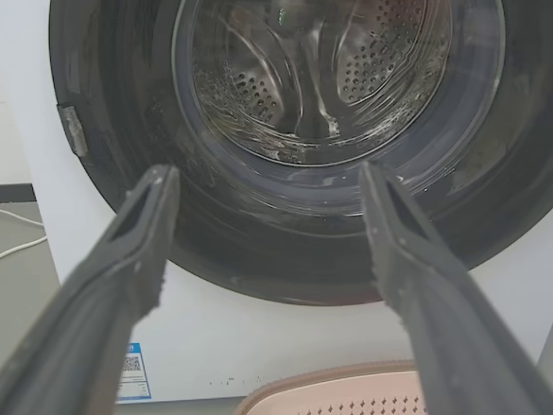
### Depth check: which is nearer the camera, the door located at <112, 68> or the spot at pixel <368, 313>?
I'd say the door located at <112, 68>.

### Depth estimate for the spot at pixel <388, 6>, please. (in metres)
0.426 metres from the camera.

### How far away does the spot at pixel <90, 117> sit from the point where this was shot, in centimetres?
About 39.2 centimetres from the camera.

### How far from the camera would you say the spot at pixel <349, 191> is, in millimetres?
The camera is 506 millimetres from the spot at pixel <349, 191>.

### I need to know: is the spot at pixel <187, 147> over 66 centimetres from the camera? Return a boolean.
false

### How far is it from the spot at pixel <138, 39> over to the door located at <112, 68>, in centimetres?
It comes to 3.3 centimetres.

